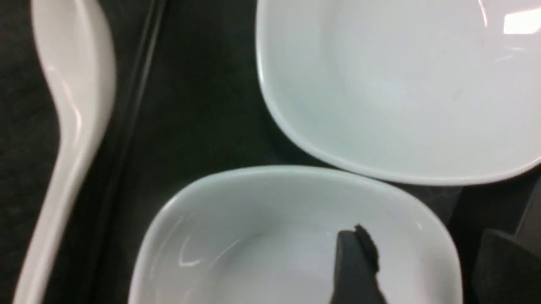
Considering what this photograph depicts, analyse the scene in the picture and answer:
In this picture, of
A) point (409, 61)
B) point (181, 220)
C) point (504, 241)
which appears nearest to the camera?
point (504, 241)

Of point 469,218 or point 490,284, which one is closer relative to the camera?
point 490,284

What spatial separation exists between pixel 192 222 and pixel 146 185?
41 millimetres

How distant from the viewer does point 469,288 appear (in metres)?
0.164

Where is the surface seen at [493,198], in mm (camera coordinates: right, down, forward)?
(92, 17, 165)

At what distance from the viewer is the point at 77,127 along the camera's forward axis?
0.168m

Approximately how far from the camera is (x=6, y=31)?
17.3cm

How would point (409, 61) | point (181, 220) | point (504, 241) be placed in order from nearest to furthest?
1. point (504, 241)
2. point (181, 220)
3. point (409, 61)

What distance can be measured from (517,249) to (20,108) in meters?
0.199

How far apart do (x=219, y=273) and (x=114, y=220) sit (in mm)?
55

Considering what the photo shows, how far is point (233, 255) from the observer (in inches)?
6.59

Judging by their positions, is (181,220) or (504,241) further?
(181,220)

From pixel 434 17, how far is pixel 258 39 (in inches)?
3.27

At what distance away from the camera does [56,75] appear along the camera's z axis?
6.61 inches

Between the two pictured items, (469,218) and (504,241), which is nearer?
(504,241)

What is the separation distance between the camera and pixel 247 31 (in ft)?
0.566

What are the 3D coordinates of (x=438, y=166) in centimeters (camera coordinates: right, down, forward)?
(6.4, 0.3, 15.4)

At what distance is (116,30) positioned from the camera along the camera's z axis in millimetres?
172

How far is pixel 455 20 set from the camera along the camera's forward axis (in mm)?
172

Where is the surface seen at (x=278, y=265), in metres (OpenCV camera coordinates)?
(0.000, 0.048, 0.172)

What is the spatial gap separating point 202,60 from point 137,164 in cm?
5.6

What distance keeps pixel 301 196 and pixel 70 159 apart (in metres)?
0.102

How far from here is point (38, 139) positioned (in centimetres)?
17.5
